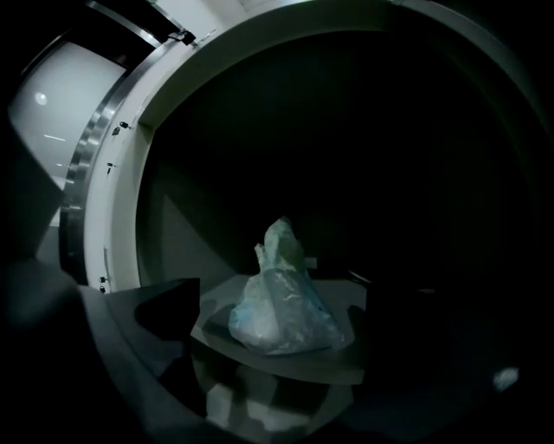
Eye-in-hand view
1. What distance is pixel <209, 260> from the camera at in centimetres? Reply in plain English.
It's about 19 cm away.
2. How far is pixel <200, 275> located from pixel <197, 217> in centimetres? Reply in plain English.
8 cm
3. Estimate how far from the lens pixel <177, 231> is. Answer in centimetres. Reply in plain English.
It's 14 cm away.
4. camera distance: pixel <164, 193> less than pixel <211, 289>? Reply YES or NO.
YES
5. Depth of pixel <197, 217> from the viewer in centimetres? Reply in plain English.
Close to 17 cm.
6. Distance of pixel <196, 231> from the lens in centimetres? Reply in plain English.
17 cm or so.
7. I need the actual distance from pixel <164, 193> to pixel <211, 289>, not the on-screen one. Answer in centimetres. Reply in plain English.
I get 15 cm.
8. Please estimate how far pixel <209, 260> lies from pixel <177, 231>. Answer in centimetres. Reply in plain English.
It comes to 7 cm.
